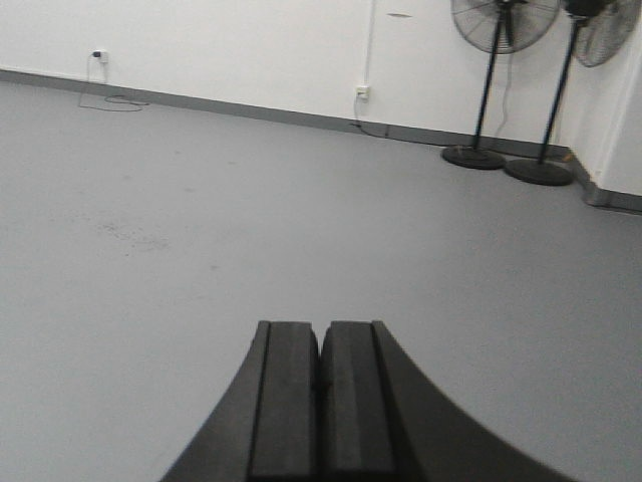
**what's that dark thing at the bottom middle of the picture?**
it looks like the two dark fingers of the gripper, held close together.

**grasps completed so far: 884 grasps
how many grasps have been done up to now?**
884 grasps have been completed so far.

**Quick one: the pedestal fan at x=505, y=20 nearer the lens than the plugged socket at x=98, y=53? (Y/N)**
Y

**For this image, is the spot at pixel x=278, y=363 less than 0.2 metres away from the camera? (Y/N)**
Y

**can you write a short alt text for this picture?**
a mostly empty room with a smooth grey floor, white walls and dark gripper fingers in the foreground.

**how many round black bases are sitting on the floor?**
there are two round black bases on the floor.

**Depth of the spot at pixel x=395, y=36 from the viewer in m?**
Around 3.21 metres

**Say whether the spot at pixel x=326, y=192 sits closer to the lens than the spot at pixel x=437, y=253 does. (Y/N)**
N

